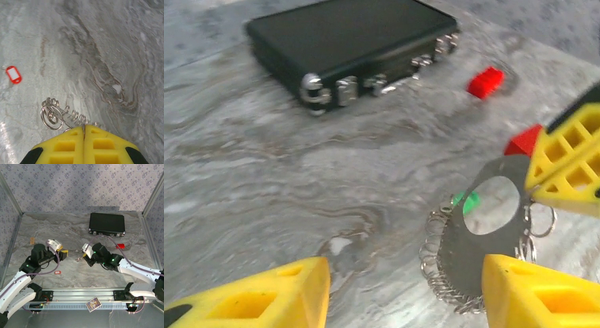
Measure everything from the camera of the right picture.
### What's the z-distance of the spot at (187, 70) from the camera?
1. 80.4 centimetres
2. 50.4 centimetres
2. 50.4 centimetres

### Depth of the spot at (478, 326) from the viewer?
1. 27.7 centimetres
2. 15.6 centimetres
1. 27.7 centimetres

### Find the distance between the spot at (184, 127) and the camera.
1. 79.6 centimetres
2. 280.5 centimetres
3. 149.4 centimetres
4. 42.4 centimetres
4. 42.4 centimetres

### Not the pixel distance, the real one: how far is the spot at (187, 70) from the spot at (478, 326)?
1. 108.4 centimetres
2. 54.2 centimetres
2. 54.2 centimetres

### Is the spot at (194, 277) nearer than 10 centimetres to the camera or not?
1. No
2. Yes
1. No

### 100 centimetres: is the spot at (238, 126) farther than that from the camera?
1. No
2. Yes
1. No

